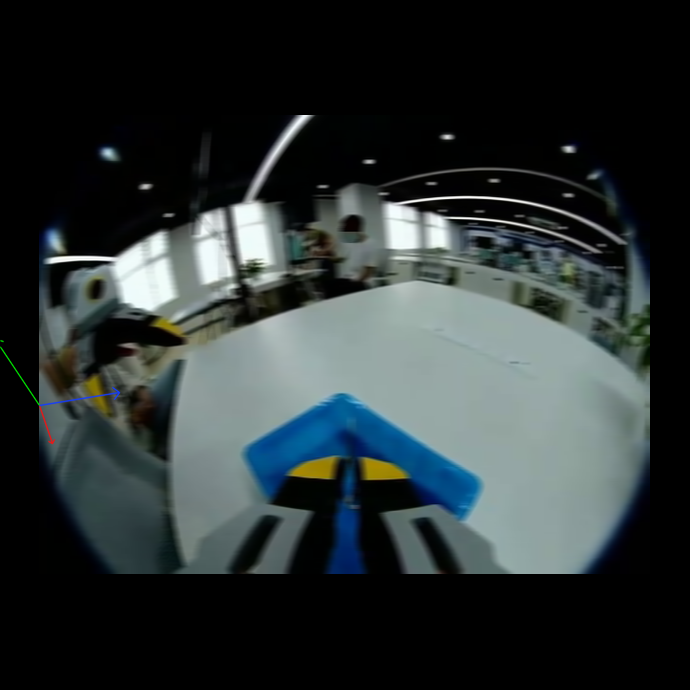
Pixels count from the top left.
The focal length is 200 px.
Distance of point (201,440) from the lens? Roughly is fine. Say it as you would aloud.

nine inches

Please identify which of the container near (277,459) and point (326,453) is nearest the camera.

the container near (277,459)

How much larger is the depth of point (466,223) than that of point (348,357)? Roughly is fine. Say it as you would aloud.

one hundred seventy-nine inches

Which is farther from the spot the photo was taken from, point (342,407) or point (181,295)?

point (181,295)

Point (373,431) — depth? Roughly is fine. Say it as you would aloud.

seven inches

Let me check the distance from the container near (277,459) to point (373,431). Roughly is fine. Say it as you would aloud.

four inches

